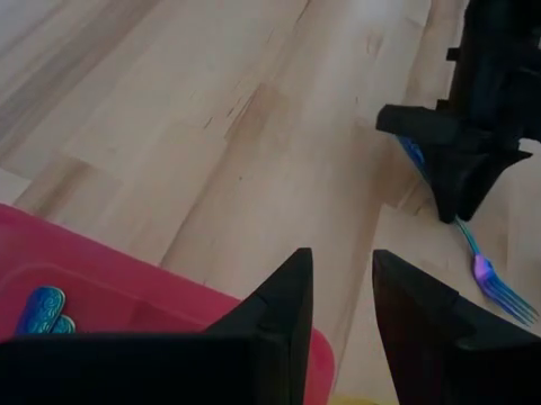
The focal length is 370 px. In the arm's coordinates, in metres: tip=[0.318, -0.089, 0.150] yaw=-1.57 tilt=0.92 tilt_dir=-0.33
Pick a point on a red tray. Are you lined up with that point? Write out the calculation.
Red tray: at (17, 253)
Where the gripper would land if it went straight down: (239, 343)
Error right in the picture: about -0.135 m
Error up in the picture: about 0.042 m
Picture right, in the arm's axes = (cos(yaw), sin(yaw)) = (cos(-1.57), sin(-1.57)) = (0.001, -1.000)
Picture up, in the arm's axes = (-sin(yaw), cos(yaw)) = (1.000, 0.001)
Move = error right * picture right + error up * picture up = -0.135 * (0.001, -1.000) + 0.042 * (1.000, 0.001) = (0.042, 0.135) m
Goal = tip + move = (0.318, -0.089) + (0.042, 0.135) = (0.360, 0.046) m
Length of the move = sqrt(0.042^2 + 0.135^2) = 0.141 m
Lined up (within 0.02 m)? 0.141 >= 0.02, so no
